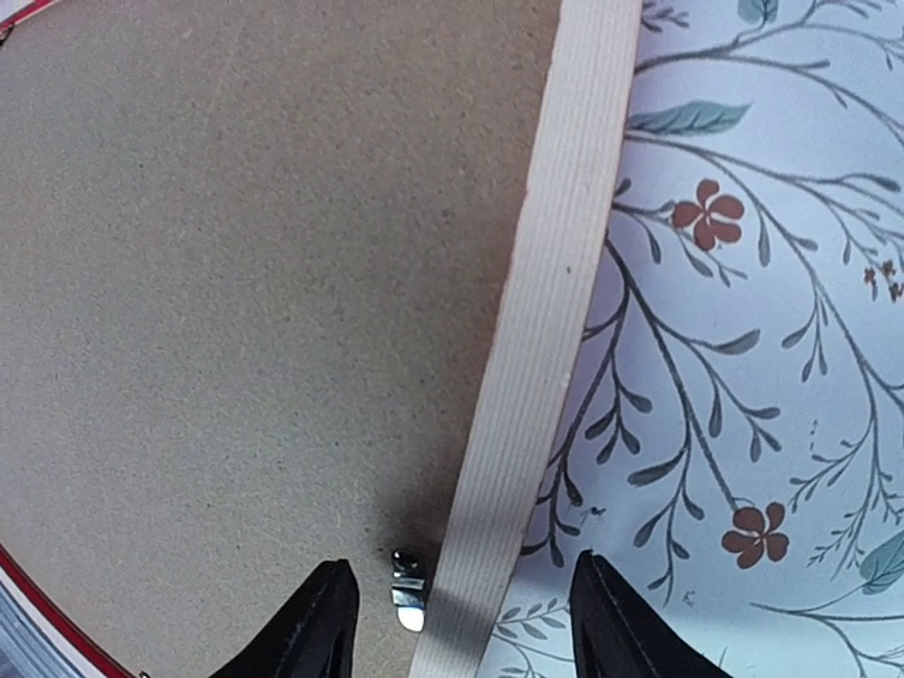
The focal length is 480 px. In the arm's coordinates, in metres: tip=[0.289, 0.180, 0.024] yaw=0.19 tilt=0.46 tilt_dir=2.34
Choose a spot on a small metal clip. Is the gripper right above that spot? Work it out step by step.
Small metal clip: pixel (410, 572)
Where the gripper would land: (466, 571)
Gap right in the picture ≈ -0.018 m
Gap up in the picture ≈ -0.010 m
Picture right, in the arm's axes = (cos(yaw), sin(yaw)) = (cos(0.19), sin(0.19)) = (0.982, 0.189)
Picture up, in the arm's axes = (-sin(yaw), cos(yaw)) = (-0.189, 0.982)
Move = gap right × picture right + gap up × picture up = -0.018 × (0.982, 0.189) + (-0.010) × (-0.189, 0.982) = (-0.016, -0.013) m
Goal = tip + move = (0.289, 0.180) + (-0.016, -0.013) = (0.273, 0.167) m
Distance to move = √((-0.016)² + (-0.013)²) = 0.021 m
Lined up (within 0.02 m)? 0.021 ≥ 0.02, so no
